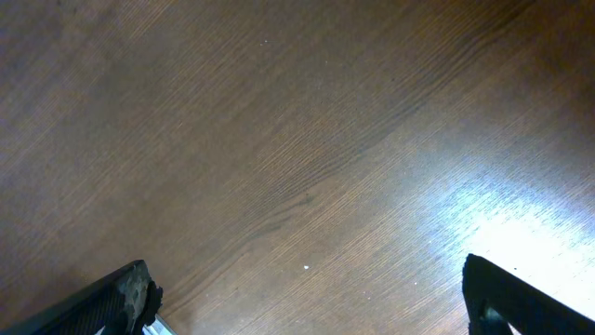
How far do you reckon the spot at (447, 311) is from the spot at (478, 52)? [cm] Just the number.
30
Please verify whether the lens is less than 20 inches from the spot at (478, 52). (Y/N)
Y
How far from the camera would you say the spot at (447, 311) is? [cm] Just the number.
36
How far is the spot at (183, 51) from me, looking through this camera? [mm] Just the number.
344
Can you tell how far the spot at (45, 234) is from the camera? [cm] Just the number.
38
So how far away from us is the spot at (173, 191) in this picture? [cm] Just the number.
36
